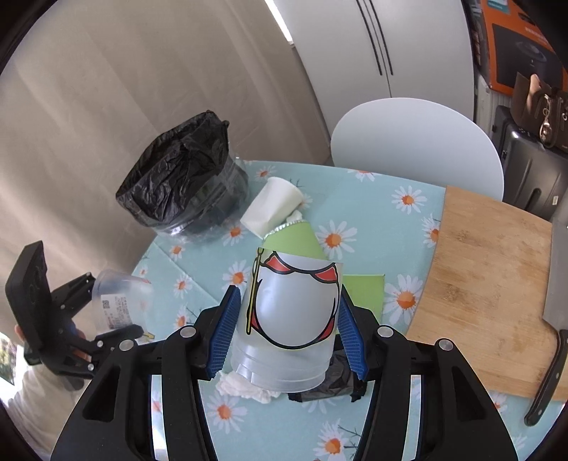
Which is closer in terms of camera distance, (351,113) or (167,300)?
(167,300)

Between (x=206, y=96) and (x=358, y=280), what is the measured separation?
0.836 metres

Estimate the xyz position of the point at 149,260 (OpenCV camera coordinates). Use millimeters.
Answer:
(-339, 62, 477)

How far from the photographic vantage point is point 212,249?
0.399 metres

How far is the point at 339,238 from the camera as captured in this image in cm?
30.3

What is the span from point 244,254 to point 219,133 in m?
0.206

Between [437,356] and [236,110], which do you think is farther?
[236,110]

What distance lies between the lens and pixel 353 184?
0.349 meters

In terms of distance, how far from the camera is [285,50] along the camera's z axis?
90.2cm

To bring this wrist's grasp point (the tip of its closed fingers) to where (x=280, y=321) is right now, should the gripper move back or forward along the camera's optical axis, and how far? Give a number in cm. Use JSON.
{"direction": "back", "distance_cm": 4.3}

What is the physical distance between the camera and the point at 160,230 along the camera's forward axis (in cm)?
34.6

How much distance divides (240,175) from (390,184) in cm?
25.9

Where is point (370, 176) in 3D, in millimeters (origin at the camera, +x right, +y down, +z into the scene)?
(150, -103, 344)

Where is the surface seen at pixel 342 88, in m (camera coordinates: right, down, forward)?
(0.355, -0.888, 1.067)

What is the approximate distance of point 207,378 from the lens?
0.203ft

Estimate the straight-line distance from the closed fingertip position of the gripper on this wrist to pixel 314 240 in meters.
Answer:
0.157

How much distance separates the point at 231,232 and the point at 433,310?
35.0cm

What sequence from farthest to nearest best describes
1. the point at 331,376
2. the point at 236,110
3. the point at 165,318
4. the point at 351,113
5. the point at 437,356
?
1. the point at 236,110
2. the point at 351,113
3. the point at 165,318
4. the point at 331,376
5. the point at 437,356

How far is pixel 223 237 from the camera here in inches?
15.91

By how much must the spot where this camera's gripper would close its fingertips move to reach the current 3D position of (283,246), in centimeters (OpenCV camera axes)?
(0.0, -2.3, 13.9)

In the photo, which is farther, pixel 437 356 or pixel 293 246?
pixel 293 246

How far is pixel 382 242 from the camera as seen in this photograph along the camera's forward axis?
10.75 inches

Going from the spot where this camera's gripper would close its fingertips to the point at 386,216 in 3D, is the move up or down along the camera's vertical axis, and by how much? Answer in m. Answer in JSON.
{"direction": "up", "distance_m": 0.065}

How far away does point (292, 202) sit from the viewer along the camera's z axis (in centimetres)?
32.5

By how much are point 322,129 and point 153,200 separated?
141.7 centimetres

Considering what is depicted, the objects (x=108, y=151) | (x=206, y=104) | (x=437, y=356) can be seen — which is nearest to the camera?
(x=437, y=356)

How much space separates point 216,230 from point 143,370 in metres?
0.338
